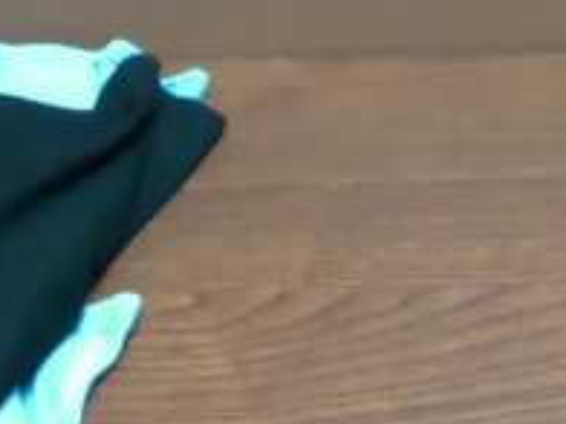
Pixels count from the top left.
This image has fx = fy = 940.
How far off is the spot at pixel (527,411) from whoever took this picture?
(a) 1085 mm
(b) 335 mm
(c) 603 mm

b

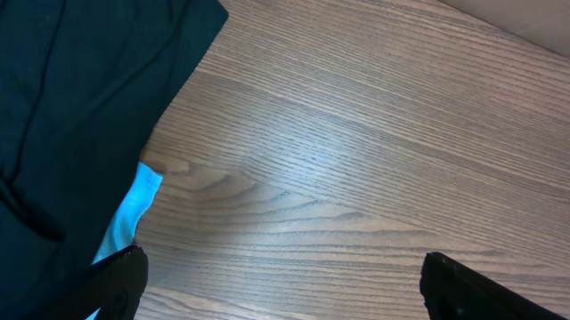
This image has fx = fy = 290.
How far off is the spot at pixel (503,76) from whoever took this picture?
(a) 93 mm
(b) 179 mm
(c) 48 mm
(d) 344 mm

d

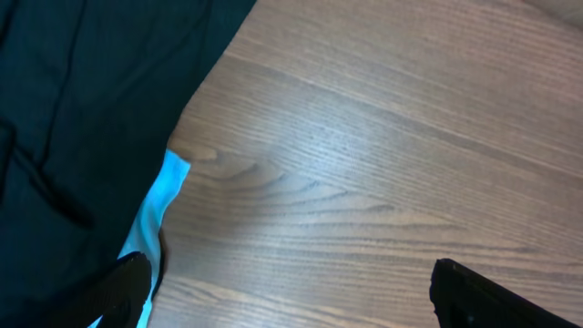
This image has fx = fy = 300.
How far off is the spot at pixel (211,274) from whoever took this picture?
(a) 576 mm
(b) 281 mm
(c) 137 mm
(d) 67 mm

b

